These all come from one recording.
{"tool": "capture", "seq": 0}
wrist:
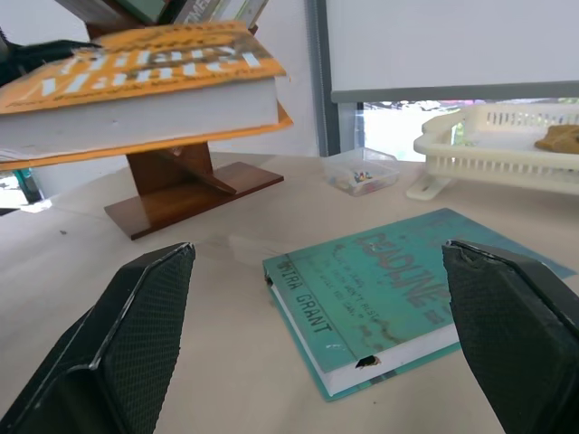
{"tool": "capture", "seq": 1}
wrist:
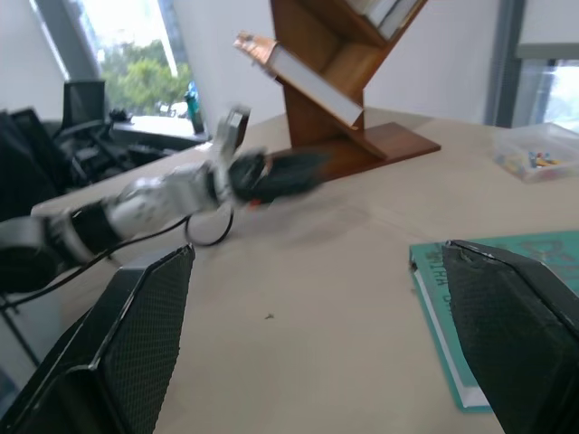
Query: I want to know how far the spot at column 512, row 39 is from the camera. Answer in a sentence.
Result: That's 75.7 cm.
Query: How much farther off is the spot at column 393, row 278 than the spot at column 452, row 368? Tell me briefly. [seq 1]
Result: Around 9.7 cm, I think.
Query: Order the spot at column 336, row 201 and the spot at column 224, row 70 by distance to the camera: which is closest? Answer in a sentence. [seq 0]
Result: The spot at column 224, row 70 is the nearer one.
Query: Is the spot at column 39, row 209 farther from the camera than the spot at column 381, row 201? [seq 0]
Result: yes
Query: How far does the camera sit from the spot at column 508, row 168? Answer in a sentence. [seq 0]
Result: It's roughly 38.5 cm from the lens.
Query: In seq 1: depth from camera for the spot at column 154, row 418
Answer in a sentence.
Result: The spot at column 154, row 418 sits about 7.2 cm away.
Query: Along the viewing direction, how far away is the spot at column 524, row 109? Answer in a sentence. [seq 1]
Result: It's 81.6 cm away.
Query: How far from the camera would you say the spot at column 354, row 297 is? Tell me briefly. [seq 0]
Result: Estimated at 29.1 cm.
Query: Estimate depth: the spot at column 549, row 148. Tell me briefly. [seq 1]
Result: 48.5 cm or so.
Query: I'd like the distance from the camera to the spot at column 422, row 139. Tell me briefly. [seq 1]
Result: Roughly 63.8 cm from the viewpoint.
